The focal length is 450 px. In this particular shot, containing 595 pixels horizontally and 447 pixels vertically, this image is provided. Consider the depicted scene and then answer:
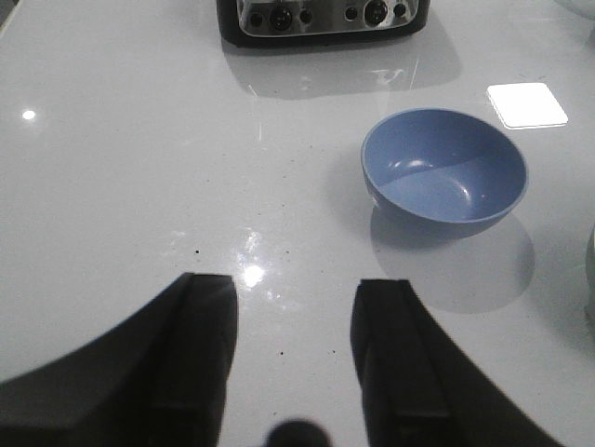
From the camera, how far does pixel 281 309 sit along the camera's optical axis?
35.5 cm

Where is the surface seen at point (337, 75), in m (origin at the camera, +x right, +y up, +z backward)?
(0.048, 0.153, -0.552)

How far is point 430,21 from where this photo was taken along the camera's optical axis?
24.80 inches

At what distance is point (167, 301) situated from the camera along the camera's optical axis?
0.10 metres

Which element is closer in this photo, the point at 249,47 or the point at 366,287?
the point at 366,287

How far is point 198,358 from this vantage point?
3.32 inches

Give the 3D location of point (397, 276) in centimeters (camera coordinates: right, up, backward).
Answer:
(8.1, -6.0, -37.3)

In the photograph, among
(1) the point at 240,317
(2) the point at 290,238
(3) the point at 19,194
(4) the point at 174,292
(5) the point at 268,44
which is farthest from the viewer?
(5) the point at 268,44

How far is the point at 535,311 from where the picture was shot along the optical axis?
1.155 ft

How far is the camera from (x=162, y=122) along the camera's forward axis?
0.50 m

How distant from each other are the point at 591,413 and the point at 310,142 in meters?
0.32

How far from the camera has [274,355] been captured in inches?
13.10

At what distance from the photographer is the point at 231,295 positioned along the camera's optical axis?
10.7cm

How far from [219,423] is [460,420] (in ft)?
0.15

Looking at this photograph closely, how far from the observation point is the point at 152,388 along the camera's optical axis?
78 millimetres

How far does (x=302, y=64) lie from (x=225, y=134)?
0.500ft

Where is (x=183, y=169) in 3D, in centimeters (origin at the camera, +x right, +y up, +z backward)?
(-11.4, 3.4, -45.5)

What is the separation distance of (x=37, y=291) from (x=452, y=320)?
0.33 metres

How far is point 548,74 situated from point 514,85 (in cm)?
4.8

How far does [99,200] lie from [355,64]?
337mm

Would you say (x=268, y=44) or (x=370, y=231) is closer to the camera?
(x=370, y=231)

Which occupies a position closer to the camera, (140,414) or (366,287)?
(140,414)

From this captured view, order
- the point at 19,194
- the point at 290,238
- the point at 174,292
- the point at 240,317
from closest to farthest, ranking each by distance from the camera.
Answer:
the point at 174,292
the point at 240,317
the point at 290,238
the point at 19,194
